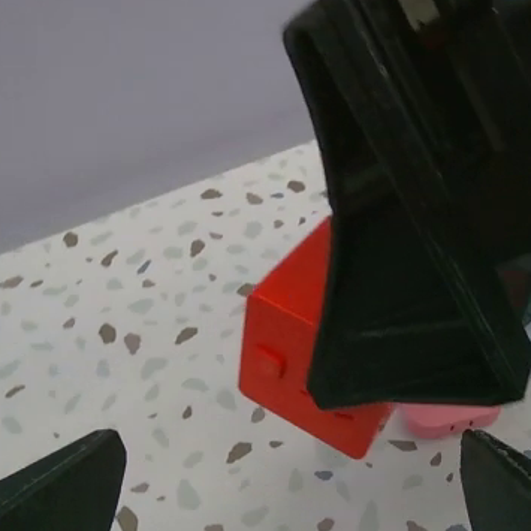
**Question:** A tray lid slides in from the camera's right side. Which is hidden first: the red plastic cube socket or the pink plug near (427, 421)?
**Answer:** the pink plug

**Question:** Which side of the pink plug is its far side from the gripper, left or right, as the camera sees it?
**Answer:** right

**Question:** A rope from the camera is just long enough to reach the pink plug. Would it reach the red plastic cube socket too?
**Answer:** yes

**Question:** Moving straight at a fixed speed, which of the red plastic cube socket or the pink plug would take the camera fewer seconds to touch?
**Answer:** the red plastic cube socket

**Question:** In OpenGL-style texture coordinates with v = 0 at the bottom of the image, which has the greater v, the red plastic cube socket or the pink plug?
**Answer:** the red plastic cube socket

